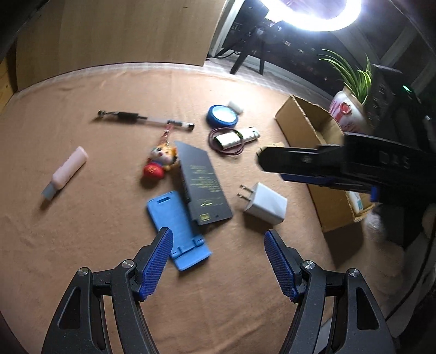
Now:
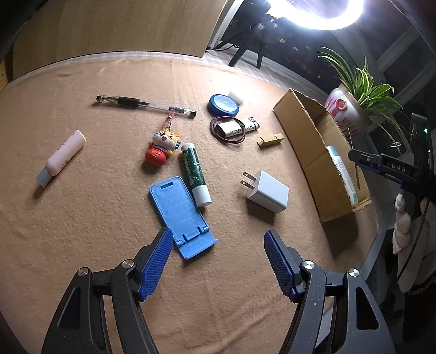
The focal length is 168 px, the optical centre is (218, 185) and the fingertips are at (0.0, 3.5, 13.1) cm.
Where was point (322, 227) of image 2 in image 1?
[324, 237]
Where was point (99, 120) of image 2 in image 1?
[99, 135]
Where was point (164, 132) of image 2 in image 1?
[162, 147]
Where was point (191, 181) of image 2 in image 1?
[187, 195]
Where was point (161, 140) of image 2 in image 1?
[158, 156]
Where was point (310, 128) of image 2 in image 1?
[311, 136]
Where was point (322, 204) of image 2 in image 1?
[324, 214]
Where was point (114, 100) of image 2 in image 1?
[114, 115]
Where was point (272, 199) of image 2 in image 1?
[268, 211]
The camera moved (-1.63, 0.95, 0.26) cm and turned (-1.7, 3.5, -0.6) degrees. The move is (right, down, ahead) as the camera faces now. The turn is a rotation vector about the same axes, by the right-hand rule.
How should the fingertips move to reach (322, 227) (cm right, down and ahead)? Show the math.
Match in image 1: (324, 237)
Lens distortion: noticeable, but triangulation still works here
Without the rotation = (324, 237) rotated by (1.7, -3.5, 0.6) degrees = (309, 231)
Shift in x = 309 - 322 = -13 px
Pixels from centre = 309 - 218 = 91 px
Depth = (focal length * move right - pixels from centre * move ahead) / shift = (168 * (-1.63) - 91 * 0.26) / (-13) = (-273.84 - 23.66) / (-13) = -297.5 / (-13) = 22.9 cm
Right of the camera ≈ 16.8 cm
Down from the camera ≈ 6.8 cm
From the fingertips = (right, down, depth) - fingertips = (16.8, 6.8, 22.9) - (0.0, 3.5, 13.1) = (16.8, 3.3, 9.8) cm
Between the fingers? no
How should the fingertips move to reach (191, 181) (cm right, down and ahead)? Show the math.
Match in image 1: (187, 195)
Lens distortion: small
Without the rotation = (187, 195) rotated by (1.7, -3.5, 0.6) degrees = (176, 190)
Shift in x = 176 - 191 = -15 px
Pixels from centre = 176 - 218 = -42 px
Depth = (focal length * move right - pixels from centre * move ahead) / shift = (168 * (-1.63) - (-42) * 0.26) / (-15) = (-273.84 - (-10.92)) / (-15) = -262.92 / (-15) = 17.5 cm
Right of the camera = (x - centre x) * depth / focal length = (191 - 218) * 17.5 / 168 = -2.8 cm
Down from the camera = (y - centre y) * depth / focal length = (181 - 185) * 17.5 / 168 = -0.4 cm
From the fingertips = (right, down, depth) - fingertips = (-2.8, -0.4, 17.5) - (0.0, 3.5, 13.1) = (-2.8, -3.9, 4.4) cm
Between the fingers? no
